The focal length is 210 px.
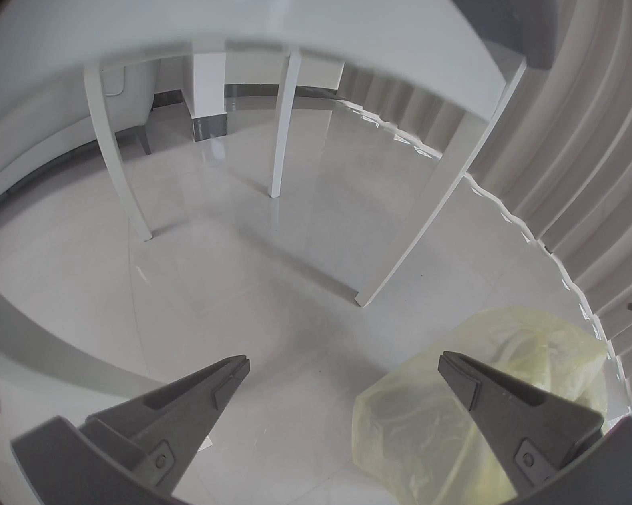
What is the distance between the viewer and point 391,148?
3.420ft

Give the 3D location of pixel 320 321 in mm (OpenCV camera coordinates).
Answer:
(7, 125, 367)

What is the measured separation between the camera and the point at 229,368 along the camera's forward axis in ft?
0.276

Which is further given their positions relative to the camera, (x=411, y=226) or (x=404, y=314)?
(x=404, y=314)

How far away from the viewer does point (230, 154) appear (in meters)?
0.683

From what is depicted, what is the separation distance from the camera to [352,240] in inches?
20.09

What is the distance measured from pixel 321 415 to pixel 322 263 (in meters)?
0.293

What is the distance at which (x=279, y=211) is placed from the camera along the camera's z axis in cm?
53.3

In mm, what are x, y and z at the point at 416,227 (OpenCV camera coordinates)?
(124, -31, 236)

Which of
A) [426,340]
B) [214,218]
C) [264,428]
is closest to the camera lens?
[264,428]

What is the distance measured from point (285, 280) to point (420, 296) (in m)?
0.306

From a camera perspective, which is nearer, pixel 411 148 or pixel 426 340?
pixel 426 340

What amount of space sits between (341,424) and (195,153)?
2.889 ft

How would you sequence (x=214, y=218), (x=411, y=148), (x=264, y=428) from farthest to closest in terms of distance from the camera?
(x=411, y=148), (x=214, y=218), (x=264, y=428)

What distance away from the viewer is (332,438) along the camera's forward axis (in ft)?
0.793

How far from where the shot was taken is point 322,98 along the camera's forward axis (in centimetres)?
157.4

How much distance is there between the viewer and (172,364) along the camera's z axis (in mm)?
274

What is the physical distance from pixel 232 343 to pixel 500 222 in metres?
1.203

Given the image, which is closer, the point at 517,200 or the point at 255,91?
the point at 517,200

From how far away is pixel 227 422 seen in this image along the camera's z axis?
235 mm

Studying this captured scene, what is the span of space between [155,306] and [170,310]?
0.033 metres

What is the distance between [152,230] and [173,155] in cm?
38.9

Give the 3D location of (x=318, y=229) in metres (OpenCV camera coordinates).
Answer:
(0.006, -0.058, 0.516)
